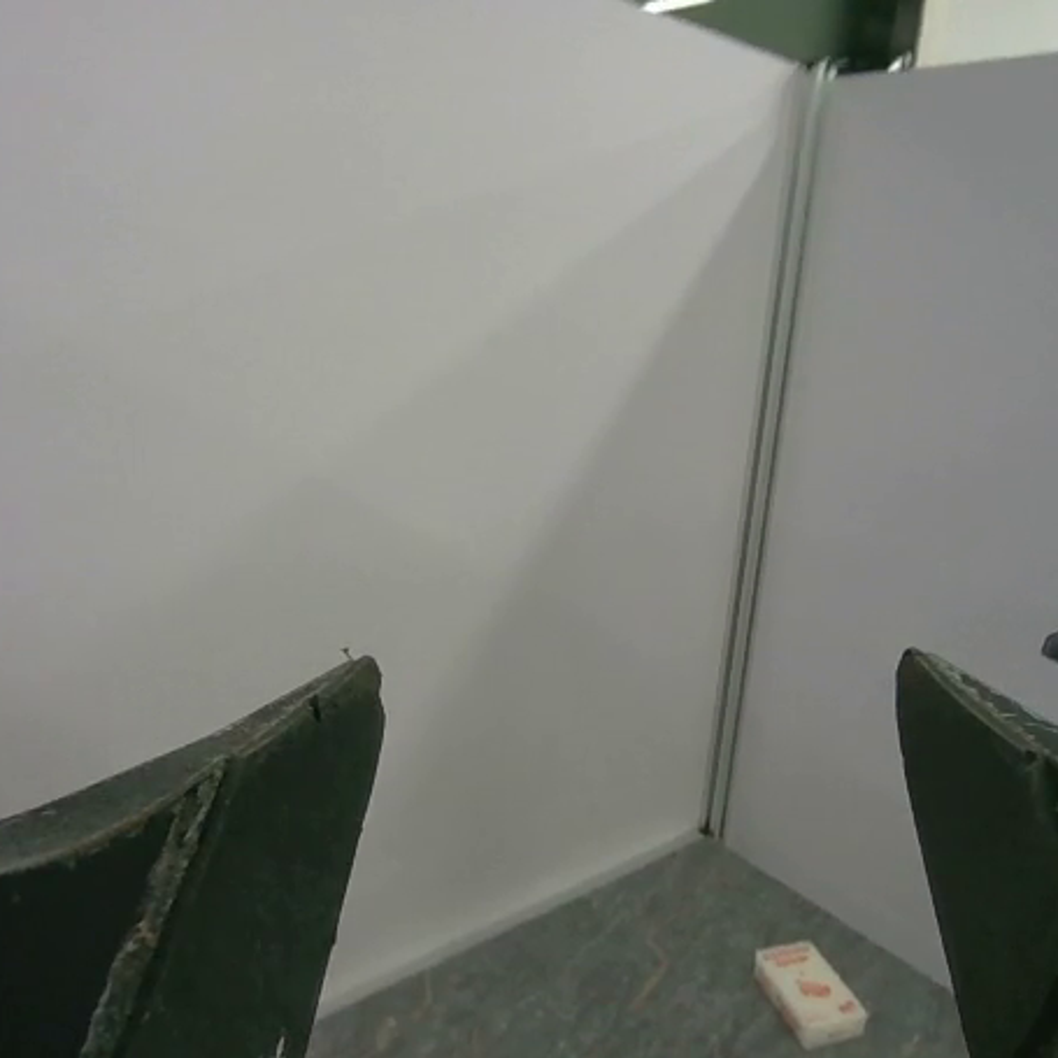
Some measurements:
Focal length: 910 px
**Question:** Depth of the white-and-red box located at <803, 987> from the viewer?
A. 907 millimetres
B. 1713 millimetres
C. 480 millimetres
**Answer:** A

